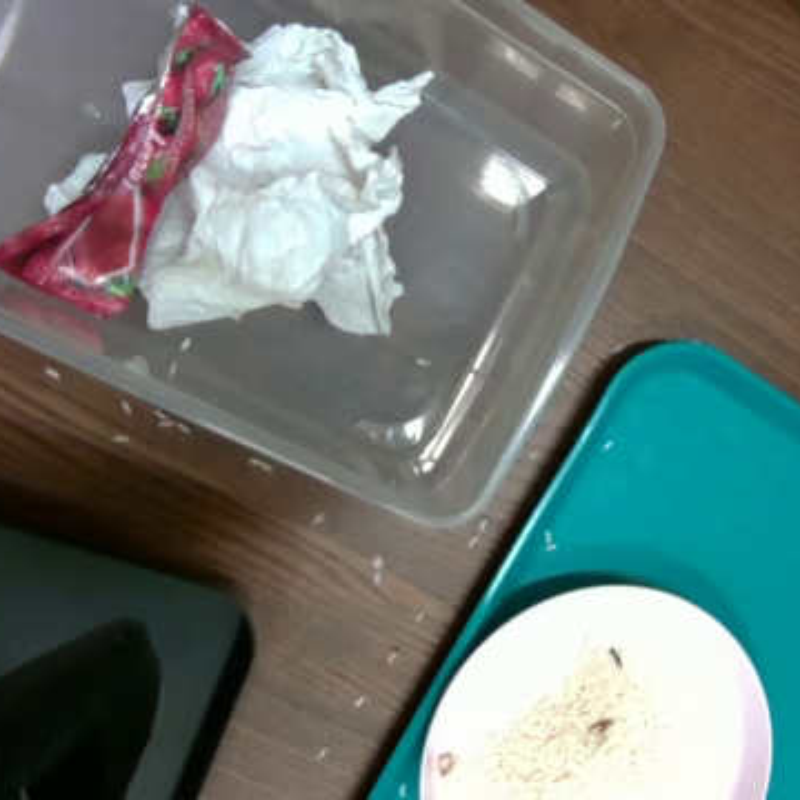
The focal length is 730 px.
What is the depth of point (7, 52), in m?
0.31
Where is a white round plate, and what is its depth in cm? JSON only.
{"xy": [676, 645], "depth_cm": 38.2}
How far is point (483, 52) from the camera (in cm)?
31.2
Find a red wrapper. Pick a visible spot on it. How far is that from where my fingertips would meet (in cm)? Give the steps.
Where the fingertips would meet: pixel (497, 657), depth ≈ 9.5 cm
Red wrapper: pixel (74, 256), depth ≈ 29.2 cm
Forward = object depth − fingertip depth = 29.2 − 9.5 = 19.7 cm
Right of the fingertips ≈ -17.5 cm
Down from the fingertips ≈ -9.3 cm
Total distance = √(forward² + right² + down²) = √(19.7² + (-17.5)² + (-9.3)²) = 27.9 cm
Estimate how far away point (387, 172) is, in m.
0.32
